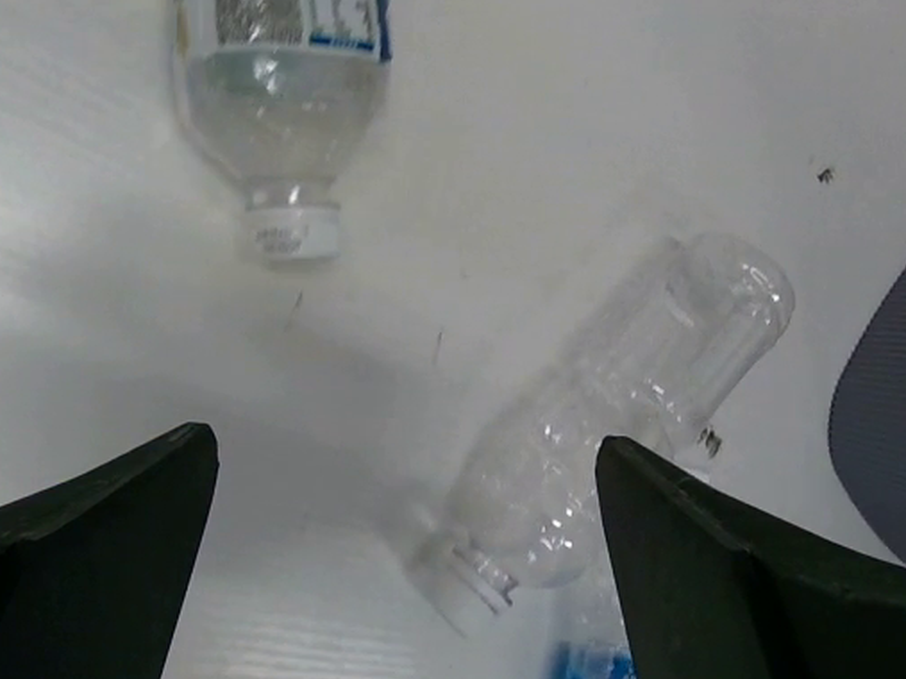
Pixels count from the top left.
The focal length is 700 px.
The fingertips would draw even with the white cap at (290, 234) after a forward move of nine centimetres.
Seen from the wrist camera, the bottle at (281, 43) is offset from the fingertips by four centimetres left.
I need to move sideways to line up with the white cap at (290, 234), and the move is four centimetres left.
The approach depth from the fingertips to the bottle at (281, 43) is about eleven centimetres.
